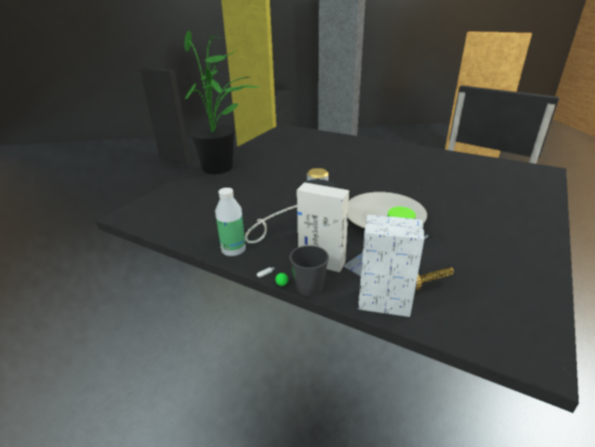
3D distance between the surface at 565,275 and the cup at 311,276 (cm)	54.9
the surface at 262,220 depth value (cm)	102.6
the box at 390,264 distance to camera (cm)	67.0
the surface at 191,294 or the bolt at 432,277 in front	bolt at 432,277
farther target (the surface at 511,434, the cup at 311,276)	surface at 511,434
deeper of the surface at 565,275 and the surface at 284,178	surface at 284,178
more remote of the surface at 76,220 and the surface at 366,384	surface at 76,220
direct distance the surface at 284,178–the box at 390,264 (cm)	66.2
